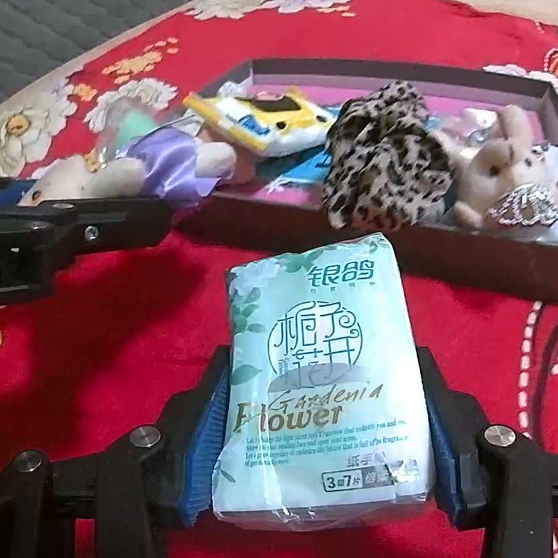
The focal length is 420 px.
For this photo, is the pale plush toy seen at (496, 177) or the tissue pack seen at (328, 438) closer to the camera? the tissue pack
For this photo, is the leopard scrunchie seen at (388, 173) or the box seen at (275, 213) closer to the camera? the leopard scrunchie
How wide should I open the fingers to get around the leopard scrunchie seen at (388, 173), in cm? 5.7 centimetres
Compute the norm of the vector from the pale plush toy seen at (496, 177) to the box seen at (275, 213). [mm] 108 millimetres
